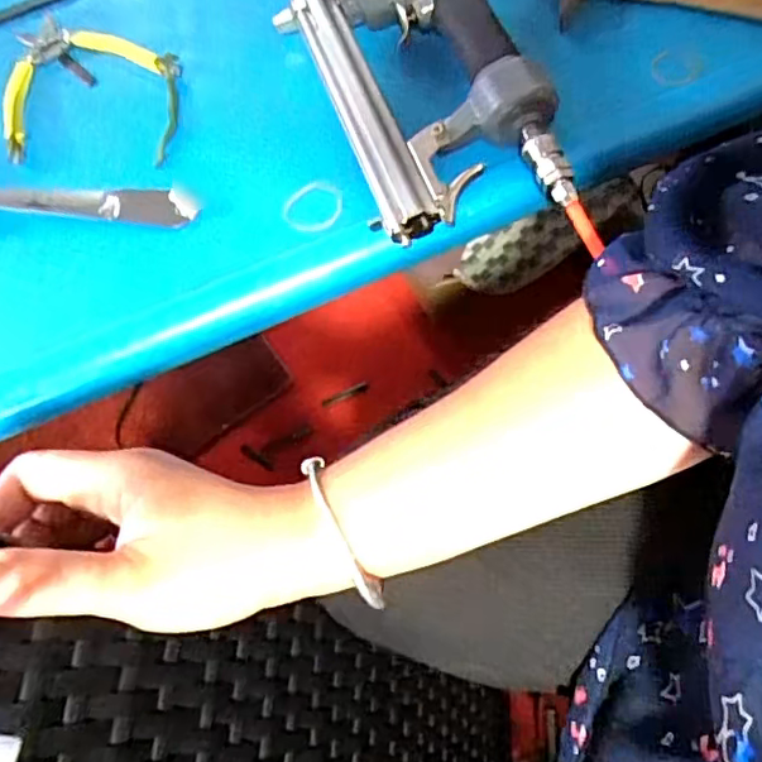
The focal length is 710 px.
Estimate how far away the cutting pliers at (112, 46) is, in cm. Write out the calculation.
Edge pixels: (3, 92), (179, 92)
Actual size parallel to the image plane ≈ 12.9 cm
Apparent size = 179 - 3 = 176 px
Depth = focal length · actual size / apparent size = 710 · 12.9 / 176 = 52.0 cm
